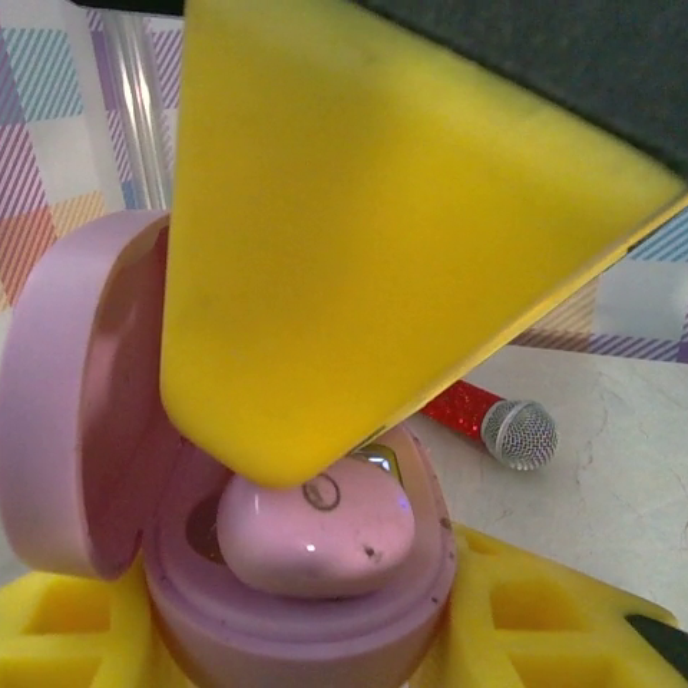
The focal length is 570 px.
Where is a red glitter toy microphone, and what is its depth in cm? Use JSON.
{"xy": [493, 423], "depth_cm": 40.9}
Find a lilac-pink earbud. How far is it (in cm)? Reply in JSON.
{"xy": [311, 539], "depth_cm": 5.5}
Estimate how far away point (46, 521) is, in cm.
5.0
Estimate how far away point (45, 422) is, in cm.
4.7
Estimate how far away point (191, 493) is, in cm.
7.3
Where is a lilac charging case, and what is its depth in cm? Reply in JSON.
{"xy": [278, 638], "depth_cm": 5.5}
